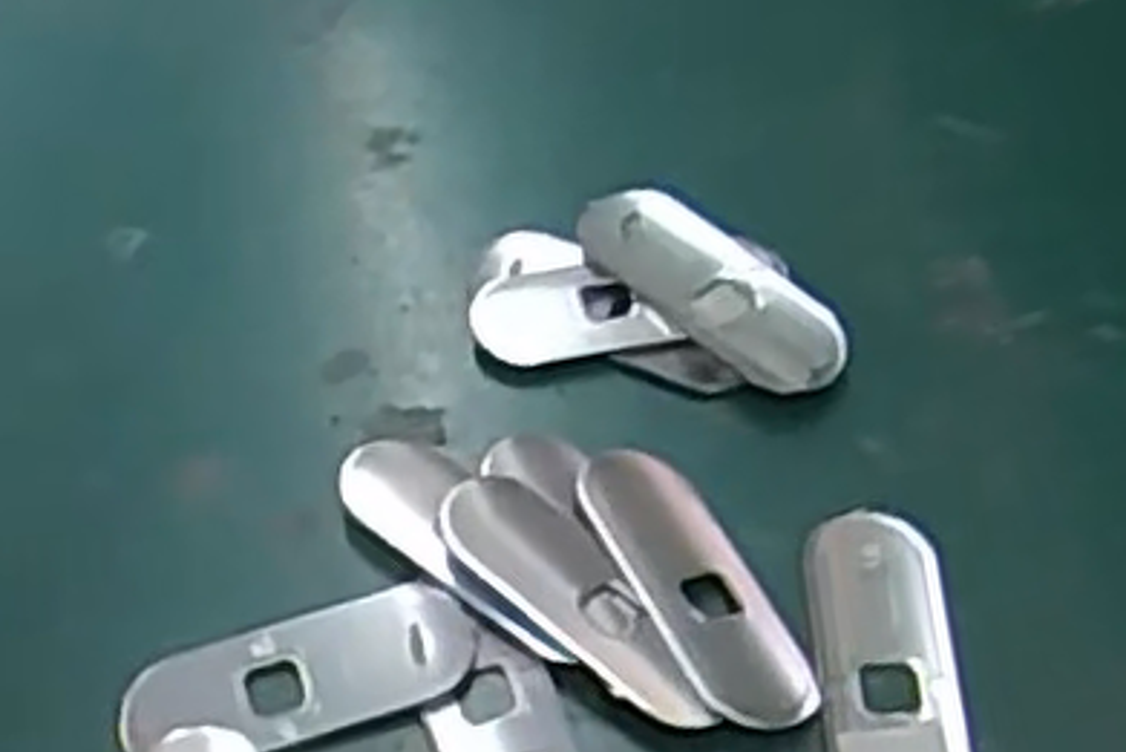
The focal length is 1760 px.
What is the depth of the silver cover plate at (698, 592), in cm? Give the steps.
Endpoints: (610, 452), (786, 732)
Physical size ≈ 4.8 cm
Apparent size = √((786 - 610)² + (732 - 452)²) = 331 px
Distance = focal length · physical size / apparent size = 1760 · 4.8 / 331 = 25.5 cm
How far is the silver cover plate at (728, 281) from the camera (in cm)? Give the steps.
Endpoints: (593, 202), (834, 385)
Physical size ≈ 4.9 cm
Apparent size = √((834 - 593)² + (385 - 202)²) = 303 px
Distance = focal length · physical size / apparent size = 1760 · 4.9 / 303 = 28.5 cm
